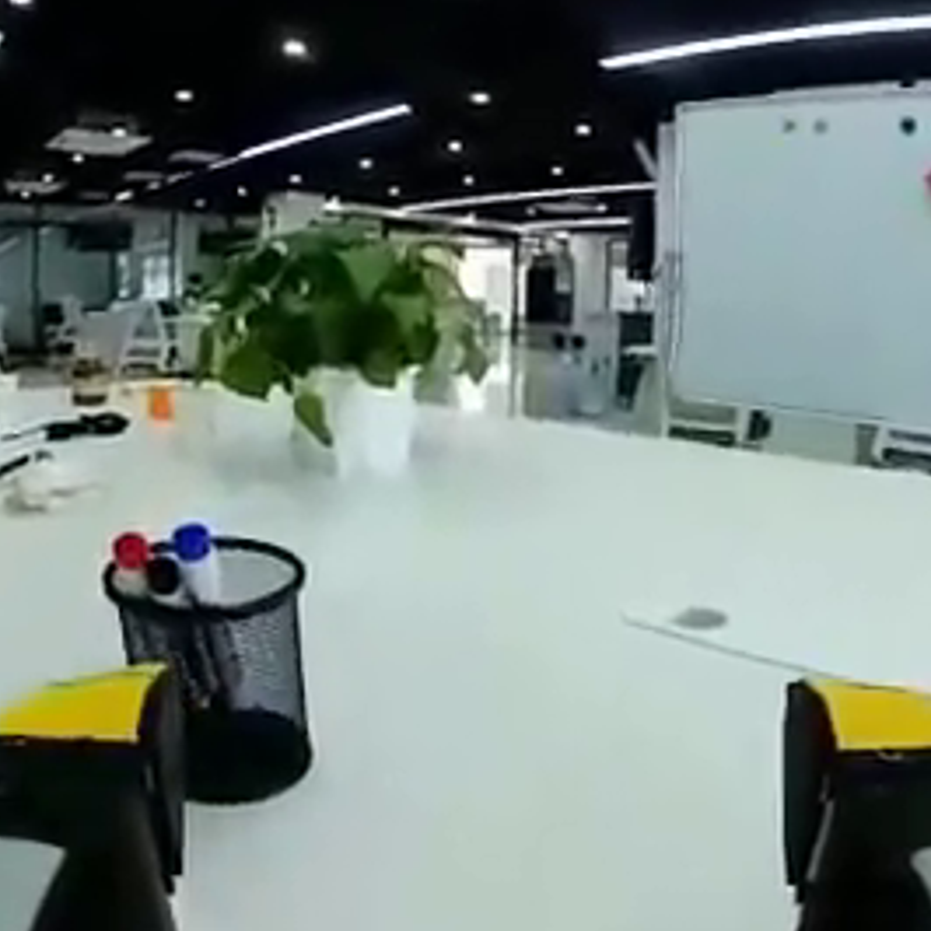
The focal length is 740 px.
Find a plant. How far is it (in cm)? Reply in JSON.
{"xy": [316, 299], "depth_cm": 80.1}
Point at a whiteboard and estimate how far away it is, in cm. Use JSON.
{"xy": [838, 299], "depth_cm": 119.4}
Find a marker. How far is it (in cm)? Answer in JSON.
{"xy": [190, 544], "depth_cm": 24.9}
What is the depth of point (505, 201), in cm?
521.3
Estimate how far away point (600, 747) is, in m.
0.324
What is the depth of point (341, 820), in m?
0.264
